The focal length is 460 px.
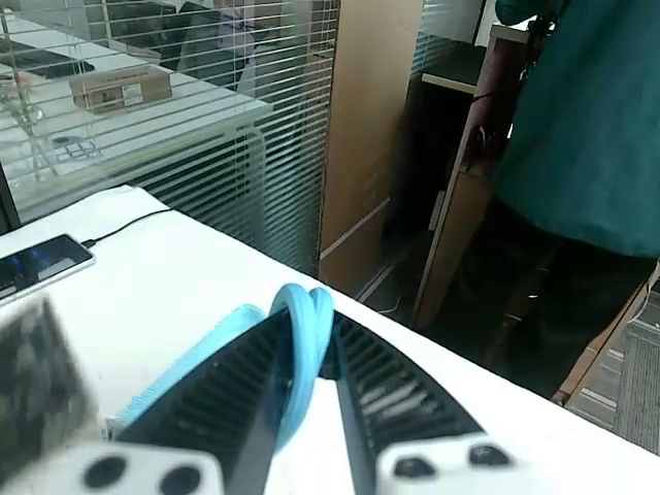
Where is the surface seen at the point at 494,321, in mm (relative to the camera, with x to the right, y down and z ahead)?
(336, 159, 1009)

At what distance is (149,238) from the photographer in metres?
0.651

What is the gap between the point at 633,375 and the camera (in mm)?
1598

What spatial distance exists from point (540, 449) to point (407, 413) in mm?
441

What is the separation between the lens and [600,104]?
2.255 feet

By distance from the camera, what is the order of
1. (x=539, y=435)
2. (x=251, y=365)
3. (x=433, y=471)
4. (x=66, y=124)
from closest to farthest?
(x=433, y=471), (x=251, y=365), (x=539, y=435), (x=66, y=124)

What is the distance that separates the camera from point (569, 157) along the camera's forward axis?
2.434 feet

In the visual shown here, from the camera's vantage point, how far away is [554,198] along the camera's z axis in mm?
780

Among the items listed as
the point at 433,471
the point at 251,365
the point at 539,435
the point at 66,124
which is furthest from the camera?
the point at 66,124

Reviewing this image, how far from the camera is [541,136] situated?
2.581 ft

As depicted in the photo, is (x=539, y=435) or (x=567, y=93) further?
(x=567, y=93)

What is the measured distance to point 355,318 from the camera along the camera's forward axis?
0.573 meters

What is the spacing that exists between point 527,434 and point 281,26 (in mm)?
902

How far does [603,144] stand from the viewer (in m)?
0.705

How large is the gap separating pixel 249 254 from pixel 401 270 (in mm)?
1442

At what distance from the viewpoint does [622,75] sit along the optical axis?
0.659 metres

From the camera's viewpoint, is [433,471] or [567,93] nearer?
[433,471]

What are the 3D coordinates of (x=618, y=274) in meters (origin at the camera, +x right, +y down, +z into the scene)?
(0.501, 0.048, 0.839)

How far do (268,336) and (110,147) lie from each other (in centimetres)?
78.5

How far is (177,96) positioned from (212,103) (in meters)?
0.088

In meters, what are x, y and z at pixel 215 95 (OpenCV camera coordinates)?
(-0.247, -0.304, 0.929)

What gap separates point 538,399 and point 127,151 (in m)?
0.739

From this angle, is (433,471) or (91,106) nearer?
(433,471)
